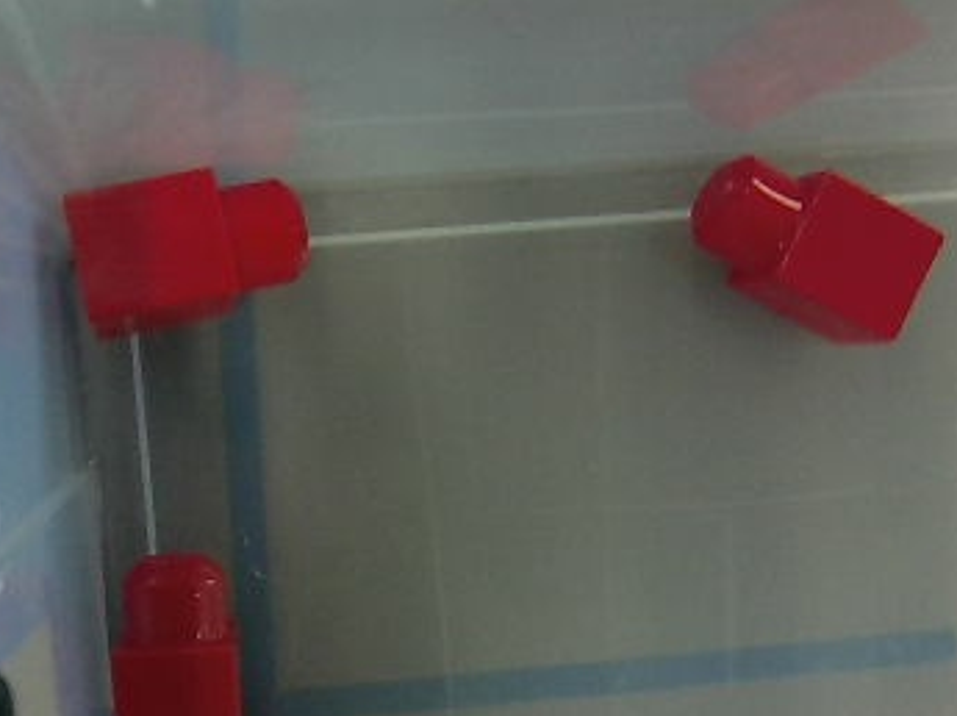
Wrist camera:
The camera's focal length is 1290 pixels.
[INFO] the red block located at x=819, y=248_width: 1.5 inches
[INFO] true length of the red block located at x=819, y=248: 2.3 inches
